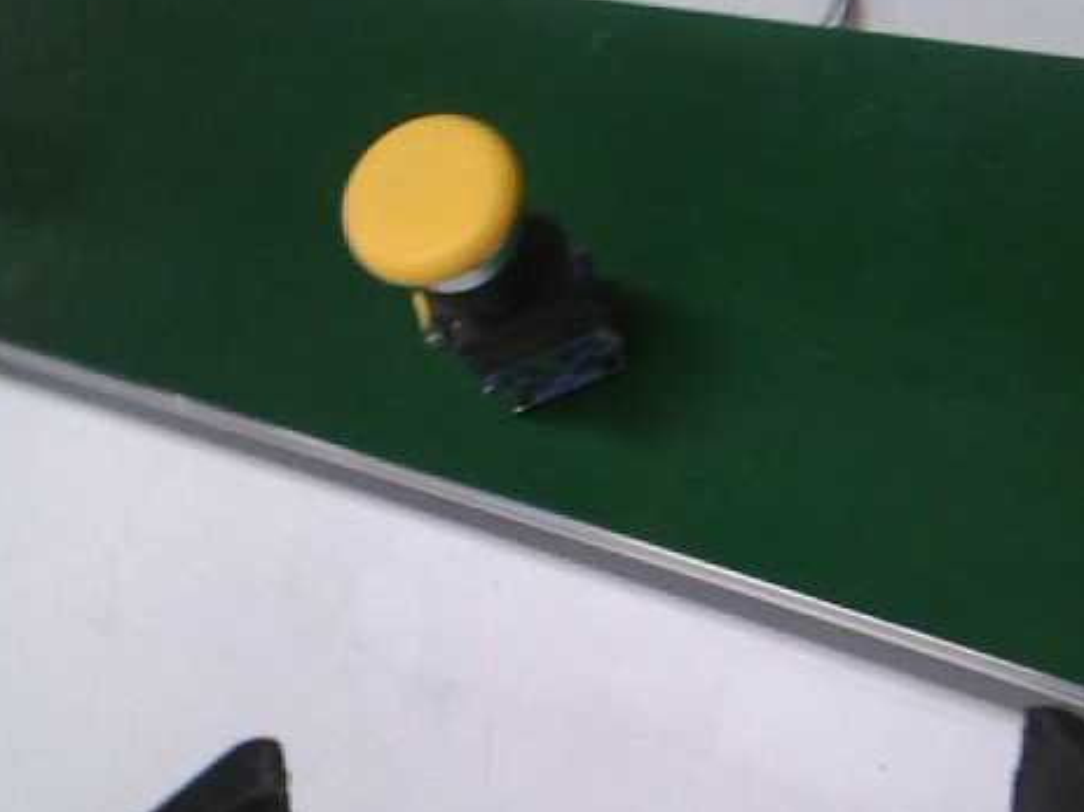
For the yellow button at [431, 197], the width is 3.4 cm.
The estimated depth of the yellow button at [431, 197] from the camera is 21.6 cm.
